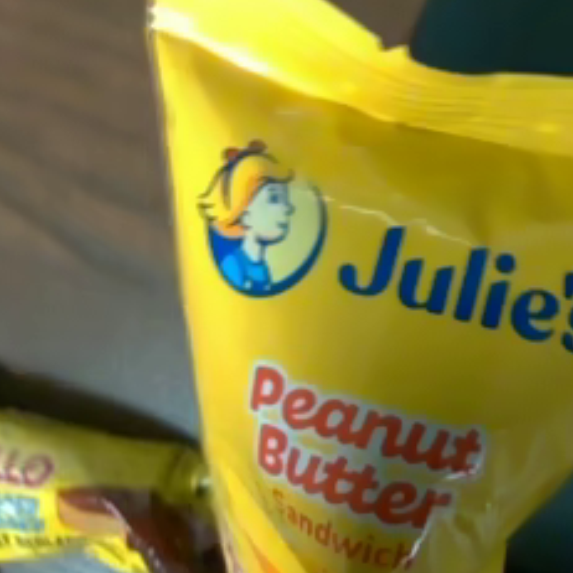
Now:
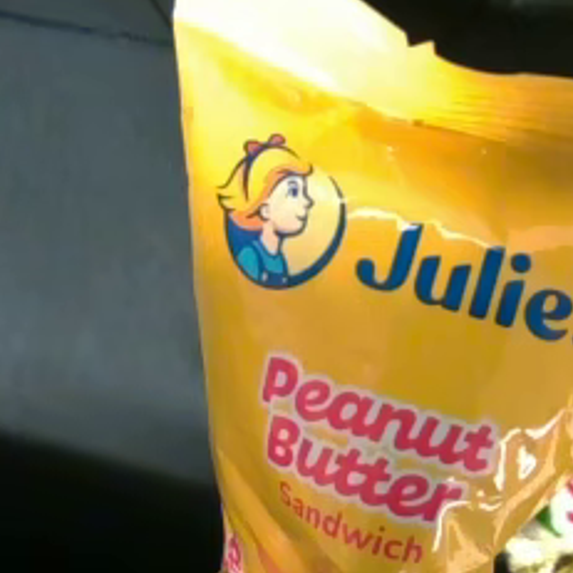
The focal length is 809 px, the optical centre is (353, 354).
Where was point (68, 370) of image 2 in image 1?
[567, 513]
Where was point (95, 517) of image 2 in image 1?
out of view
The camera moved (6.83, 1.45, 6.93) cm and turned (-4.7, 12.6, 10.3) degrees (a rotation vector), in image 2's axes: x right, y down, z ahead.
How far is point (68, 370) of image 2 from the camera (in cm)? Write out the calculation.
Match in image 1: (567, 513)
Lens distortion: small
Corrected for the turn = (567, 513) rotated by (4.7, -12.6, -10.3) degrees = (402, 418)
Shift in x = 402 − 68 = 334 px
Pixels from centre = 402 − 353 = 49 px
Depth = (focal length × move right − pixels from centre × move ahead) / shift = (809 × 6.83 − 49 × 6.93) / 334 = (5525.47 − 339.57) / 334 = 5185.9 / 334 = 15.5 cm
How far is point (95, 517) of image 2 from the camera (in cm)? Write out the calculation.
Match in image 1: out of view, so can't triangulate
Depth ≈ 16.0 cm
